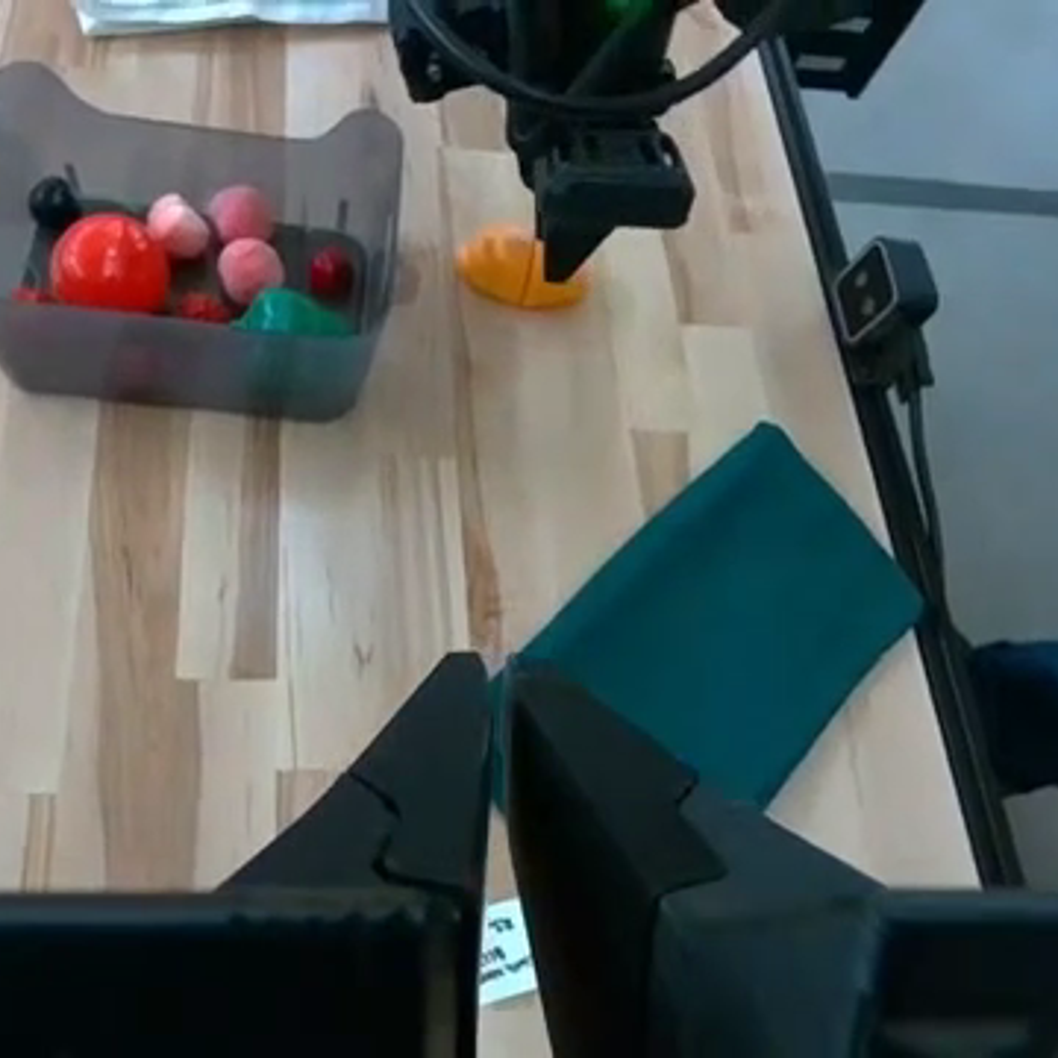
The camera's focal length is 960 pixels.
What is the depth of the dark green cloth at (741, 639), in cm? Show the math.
Real span ≈ 12.2 cm
Endpoints: (636, 538), (827, 721)
Apparent span = √((827 - 636)² + (721 - 538)²) = 265 px
Depth = focal length · real span / apparent span = 960 · 12.2 / 265 = 44.2 cm
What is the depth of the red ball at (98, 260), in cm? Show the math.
Real span ≈ 5.3 cm
Endpoints: (54, 257), (169, 267)
Apparent span = √((169 - 54)² + (267 - 257)²) = 115 px
Depth = focal length · real span / apparent span = 960 · 5.3 / 115 = 44.2 cm
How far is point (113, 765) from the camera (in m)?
0.40
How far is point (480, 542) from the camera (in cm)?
46.3
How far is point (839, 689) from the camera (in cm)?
44.7
